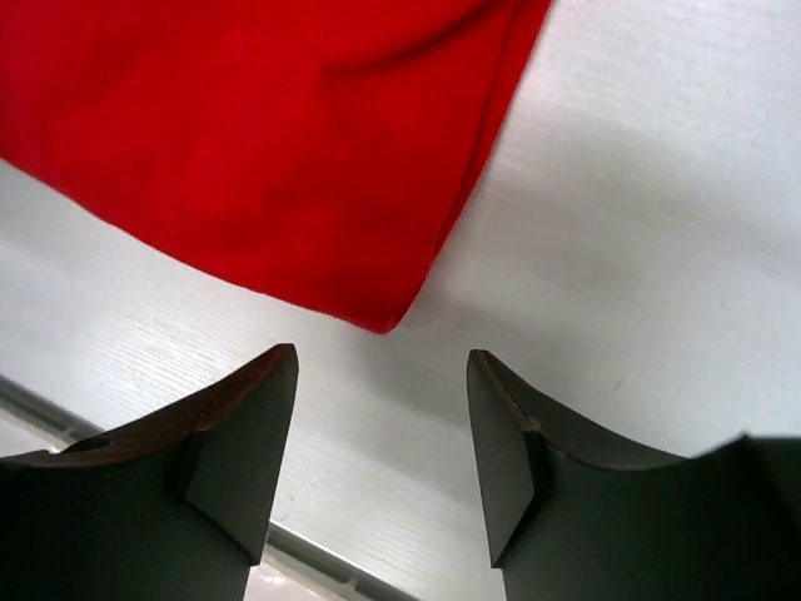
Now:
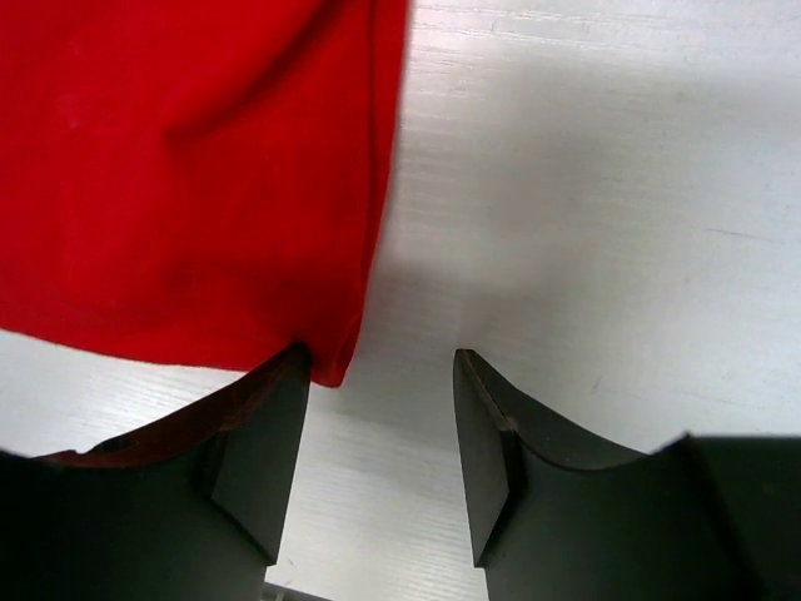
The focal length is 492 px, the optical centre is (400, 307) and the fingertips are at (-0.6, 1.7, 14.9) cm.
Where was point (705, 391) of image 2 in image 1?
[715, 407]
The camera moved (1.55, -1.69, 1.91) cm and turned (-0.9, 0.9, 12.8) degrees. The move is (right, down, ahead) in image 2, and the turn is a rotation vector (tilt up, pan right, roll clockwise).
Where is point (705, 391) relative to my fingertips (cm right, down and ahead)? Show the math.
Same point in image 1: (715, 407)
Lens distortion: small
Without the rotation = (715, 407) rotated by (0.9, -0.9, -12.8) degrees = (717, 328)
Shift in y = 328 - 391 = -63 px
Pixels from centre = 328 - 307 = 21 px
Depth = (focal length * move down - pixels from centre * move ahead) / shift = (492 * (-1.69) - 21 * 1.91) / (-63) = (-831.48 - 40.11) / (-63) = -871.59 / (-63) = 13.8 cm
Right of the camera: about 8.7 cm
Down from the camera: about 2.4 cm
From the fingertips = (right, down, depth) - fingertips = (8.7, 2.4, 13.8) - (-0.6, 1.7, 14.9) = (9.3, 0.7, -1.1) cm
Is that point where the fingertips would close? no
